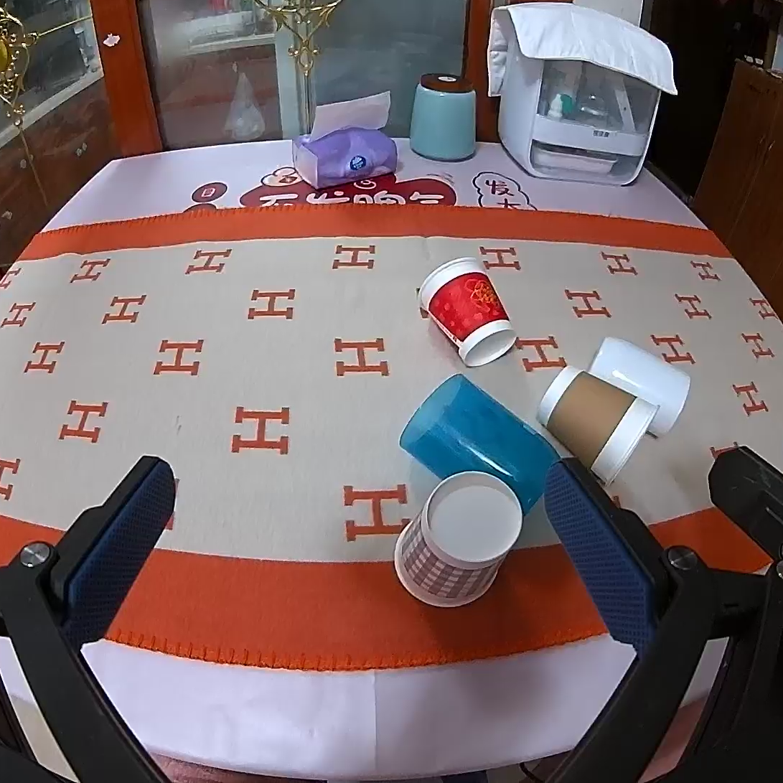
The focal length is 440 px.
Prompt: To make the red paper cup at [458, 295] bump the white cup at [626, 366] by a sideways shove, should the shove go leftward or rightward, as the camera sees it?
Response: rightward

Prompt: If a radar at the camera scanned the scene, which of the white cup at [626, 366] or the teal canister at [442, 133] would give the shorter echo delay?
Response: the white cup

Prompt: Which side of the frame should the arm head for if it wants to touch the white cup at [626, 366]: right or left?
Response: right

